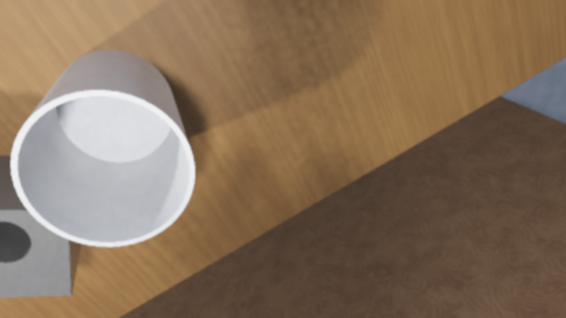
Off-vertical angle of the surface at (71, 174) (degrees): 2°
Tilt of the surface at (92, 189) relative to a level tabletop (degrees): 88°
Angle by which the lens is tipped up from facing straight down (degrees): 29°
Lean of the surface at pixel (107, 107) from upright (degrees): 90°
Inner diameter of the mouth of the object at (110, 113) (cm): 8.2 cm
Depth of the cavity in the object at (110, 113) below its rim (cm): 10.4 cm
